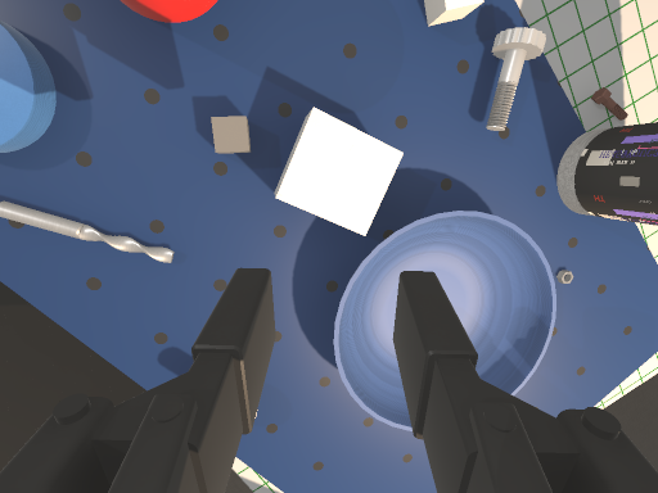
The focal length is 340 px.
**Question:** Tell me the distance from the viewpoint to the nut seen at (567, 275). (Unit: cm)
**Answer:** 27.5 cm from the camera.

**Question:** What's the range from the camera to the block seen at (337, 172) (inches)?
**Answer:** The depth is 7.4 in.

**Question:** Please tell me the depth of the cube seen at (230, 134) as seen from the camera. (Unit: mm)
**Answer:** The depth is 193 mm.

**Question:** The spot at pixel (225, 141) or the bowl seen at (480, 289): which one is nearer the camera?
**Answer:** The spot at pixel (225, 141), it seems.

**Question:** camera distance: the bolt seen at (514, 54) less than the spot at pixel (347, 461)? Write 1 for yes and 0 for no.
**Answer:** 1

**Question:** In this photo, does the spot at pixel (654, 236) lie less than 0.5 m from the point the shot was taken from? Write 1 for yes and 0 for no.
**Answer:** 1

